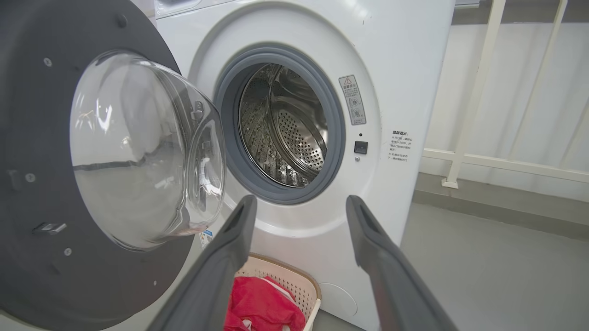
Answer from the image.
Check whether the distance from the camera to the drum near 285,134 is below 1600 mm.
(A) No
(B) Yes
(B)
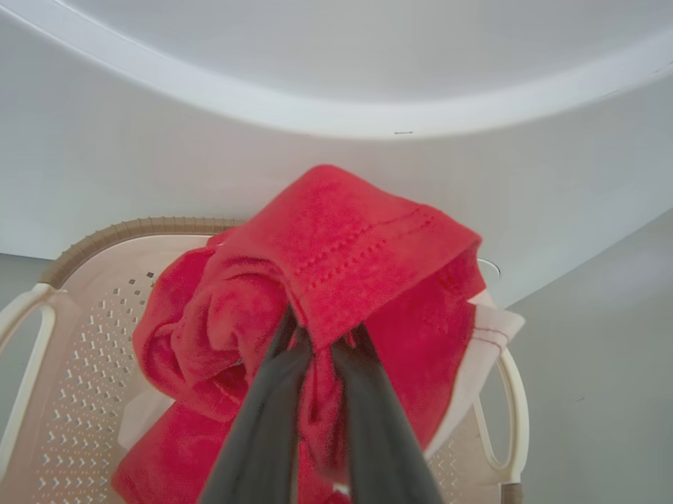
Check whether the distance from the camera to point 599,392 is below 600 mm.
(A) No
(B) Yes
(B)
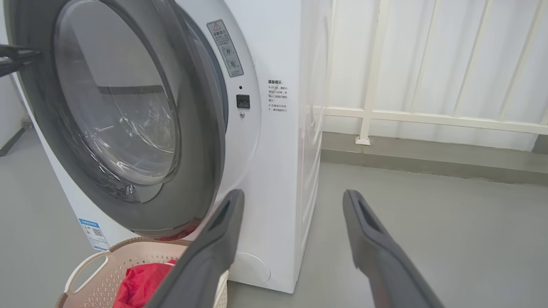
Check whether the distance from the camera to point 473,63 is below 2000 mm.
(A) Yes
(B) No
(A)
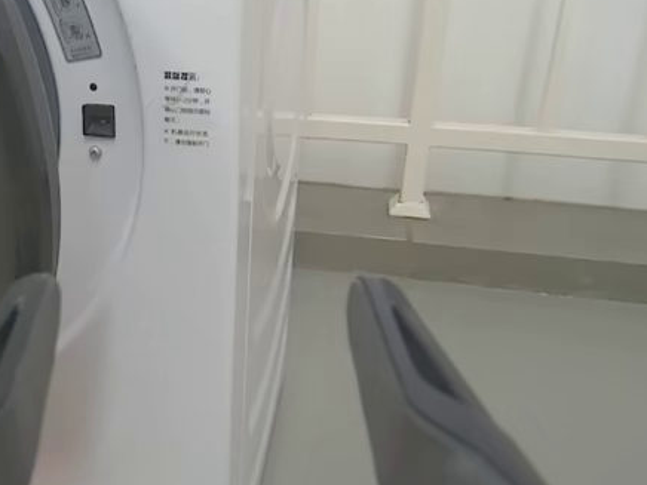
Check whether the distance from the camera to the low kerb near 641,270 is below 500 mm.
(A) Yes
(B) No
(B)
